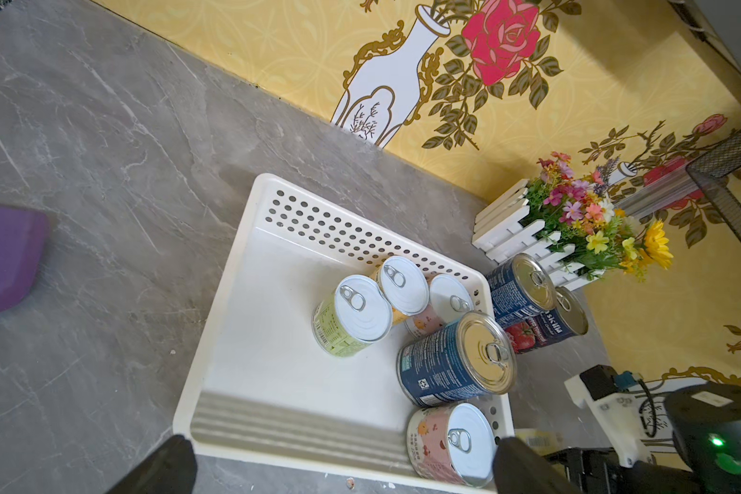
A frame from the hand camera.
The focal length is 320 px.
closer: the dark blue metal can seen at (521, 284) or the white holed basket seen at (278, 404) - the white holed basket
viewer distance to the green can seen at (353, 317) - 0.346 metres
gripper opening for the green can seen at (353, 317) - 0.066 metres
